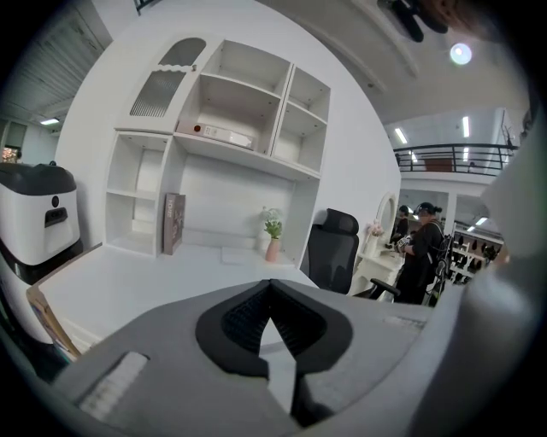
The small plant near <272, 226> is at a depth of 25.8 inches.
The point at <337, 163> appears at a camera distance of 38.7 inches.
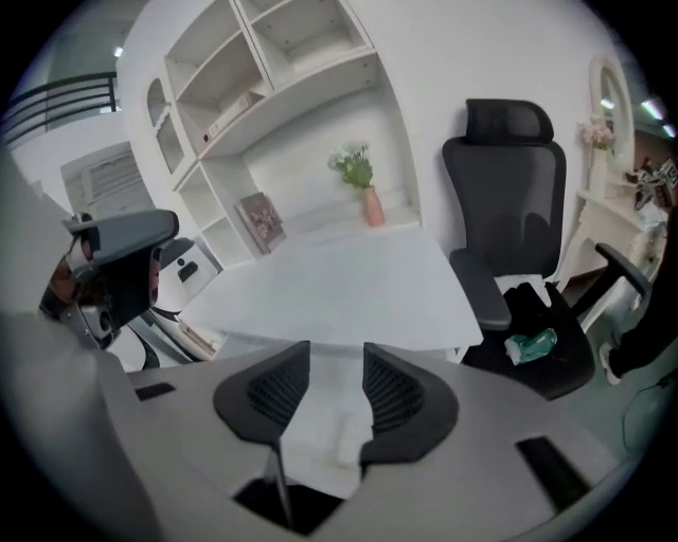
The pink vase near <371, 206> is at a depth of 20.3 inches.
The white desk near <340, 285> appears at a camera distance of 14.4 inches.
